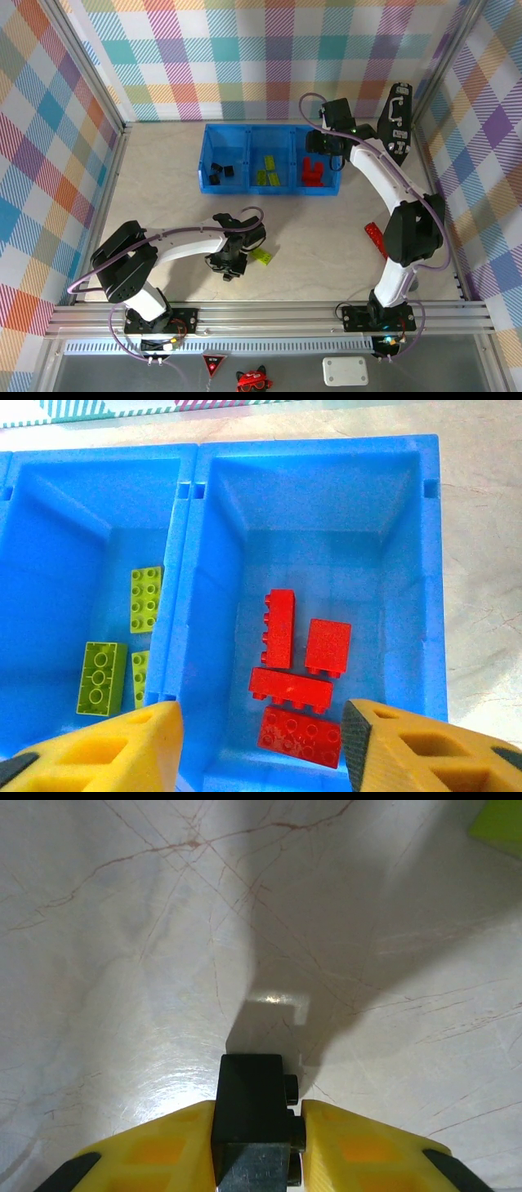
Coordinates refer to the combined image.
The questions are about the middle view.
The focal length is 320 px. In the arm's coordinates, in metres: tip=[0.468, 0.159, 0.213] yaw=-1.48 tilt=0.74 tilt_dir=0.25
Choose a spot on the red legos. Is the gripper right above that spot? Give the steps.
Red legos: pixel (298, 681)
Where the gripper would land: (291, 697)
Offset right in the image: about 0.006 m
Offset up in the image: about 0.011 m
Image right, in the arm's axes = (cos(yaw), sin(yaw)) = (cos(-1.48), sin(-1.48)) = (0.091, -0.996)
Image up, in the arm's axes = (-sin(yaw), cos(yaw)) = (0.996, 0.091)
Move = offset right * image right + offset up * image up = 0.006 * (0.091, -0.996) + 0.011 * (0.996, 0.091) = (0.012, -0.005) m
Goal = tip + move = (0.468, 0.159) + (0.012, -0.005) = (0.480, 0.154) m
Distance to move = sqrt(0.012^2 + (-0.005)^2) = 0.013 m
Lined up (within 0.02 m)? 0.013 < 0.02, so yes
